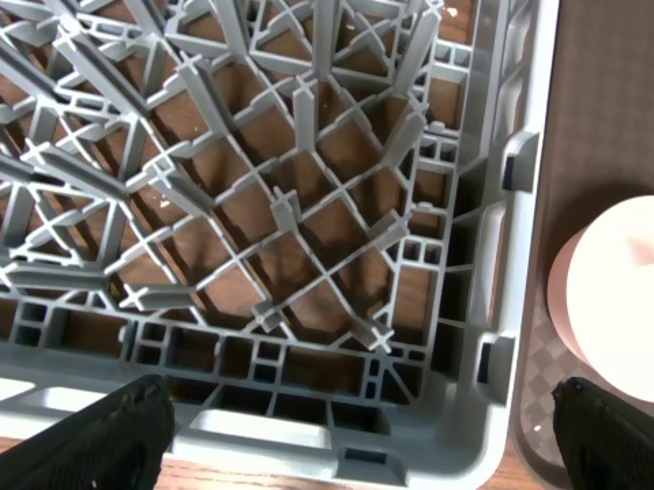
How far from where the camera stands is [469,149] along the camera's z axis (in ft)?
0.876

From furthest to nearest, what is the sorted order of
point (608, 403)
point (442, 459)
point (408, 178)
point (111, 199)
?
point (408, 178)
point (111, 199)
point (442, 459)
point (608, 403)

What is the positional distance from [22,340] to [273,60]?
0.735 feet

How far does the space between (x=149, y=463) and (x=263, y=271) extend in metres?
0.191

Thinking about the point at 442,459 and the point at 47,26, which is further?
the point at 47,26

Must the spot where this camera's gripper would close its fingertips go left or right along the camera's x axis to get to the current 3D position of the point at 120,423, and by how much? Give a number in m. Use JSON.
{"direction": "left", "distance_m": 0.043}

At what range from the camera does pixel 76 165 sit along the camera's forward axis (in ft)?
0.723

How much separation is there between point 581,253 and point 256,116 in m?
0.216

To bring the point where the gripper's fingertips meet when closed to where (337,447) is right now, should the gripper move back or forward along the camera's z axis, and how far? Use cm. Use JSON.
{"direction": "forward", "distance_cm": 10.1}

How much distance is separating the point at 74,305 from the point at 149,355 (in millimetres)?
51

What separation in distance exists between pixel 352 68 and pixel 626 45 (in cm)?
20.6

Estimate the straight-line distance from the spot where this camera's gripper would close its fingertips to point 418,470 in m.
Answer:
0.110

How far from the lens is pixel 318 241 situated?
0.284 m

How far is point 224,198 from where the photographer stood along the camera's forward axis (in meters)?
0.277

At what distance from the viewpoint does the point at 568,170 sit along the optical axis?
0.296 m

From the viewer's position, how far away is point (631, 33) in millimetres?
309

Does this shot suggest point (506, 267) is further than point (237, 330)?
No

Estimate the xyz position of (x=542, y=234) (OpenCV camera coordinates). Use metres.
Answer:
(0.147, -0.007, 0.290)

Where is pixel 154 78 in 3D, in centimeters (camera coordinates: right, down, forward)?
(-10.9, -10.6, 28.8)

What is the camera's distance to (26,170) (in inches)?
10.47

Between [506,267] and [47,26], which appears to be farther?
[47,26]

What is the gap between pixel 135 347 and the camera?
26.2 cm

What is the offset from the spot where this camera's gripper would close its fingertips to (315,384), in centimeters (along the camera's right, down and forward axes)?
(-1.3, 5.2, 17.6)

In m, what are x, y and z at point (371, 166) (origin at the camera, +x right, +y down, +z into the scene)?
(0.029, -0.051, 0.289)

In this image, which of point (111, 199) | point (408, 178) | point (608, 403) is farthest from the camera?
point (408, 178)

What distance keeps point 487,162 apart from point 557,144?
9.6 centimetres

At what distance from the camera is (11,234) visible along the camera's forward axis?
270 millimetres
